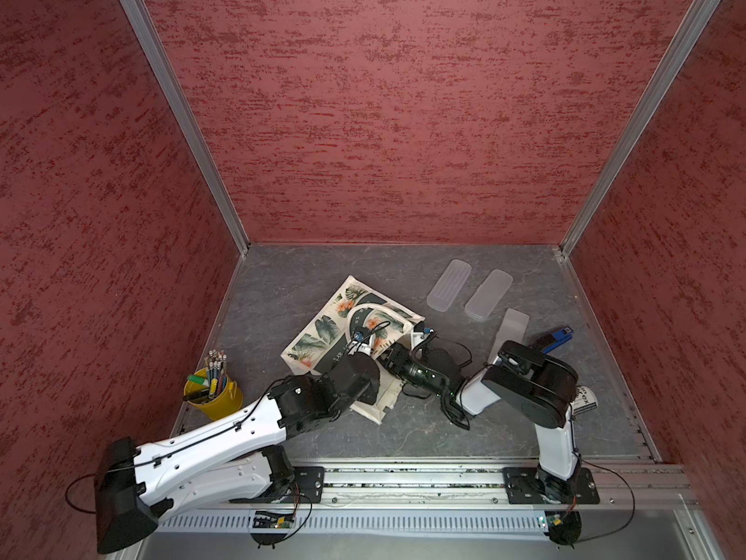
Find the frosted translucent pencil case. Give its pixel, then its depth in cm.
(484, 301), 107.6 cm
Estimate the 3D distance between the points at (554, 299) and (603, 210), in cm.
31.9
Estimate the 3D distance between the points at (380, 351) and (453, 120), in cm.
63.0
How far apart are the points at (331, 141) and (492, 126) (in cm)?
44.3
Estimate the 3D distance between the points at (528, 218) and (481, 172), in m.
0.273
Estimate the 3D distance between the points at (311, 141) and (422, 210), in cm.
41.3
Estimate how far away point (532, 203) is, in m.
1.121
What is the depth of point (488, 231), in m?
1.213
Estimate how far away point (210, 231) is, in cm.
105.4
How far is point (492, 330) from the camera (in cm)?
101.1
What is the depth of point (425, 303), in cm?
106.7
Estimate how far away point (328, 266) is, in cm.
118.3
